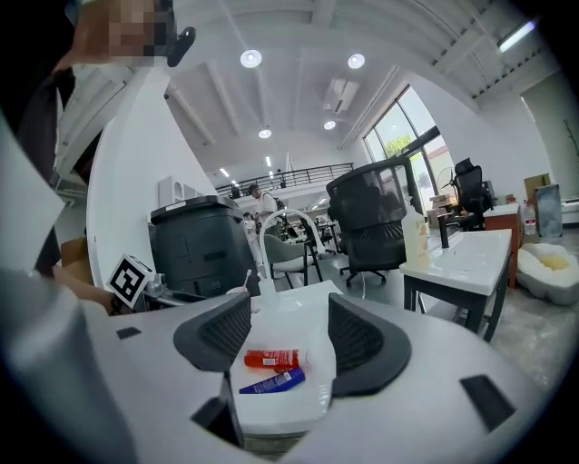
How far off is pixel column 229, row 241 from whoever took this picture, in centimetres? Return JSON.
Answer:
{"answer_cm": 71.3}
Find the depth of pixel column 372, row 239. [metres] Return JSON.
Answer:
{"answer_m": 0.744}
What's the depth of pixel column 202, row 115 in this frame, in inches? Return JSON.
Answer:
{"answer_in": 136.7}
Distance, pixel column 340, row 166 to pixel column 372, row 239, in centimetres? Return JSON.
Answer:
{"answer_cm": 641.0}
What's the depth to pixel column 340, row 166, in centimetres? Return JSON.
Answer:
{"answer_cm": 596.2}
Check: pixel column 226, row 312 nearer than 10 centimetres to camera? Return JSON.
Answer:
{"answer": true}
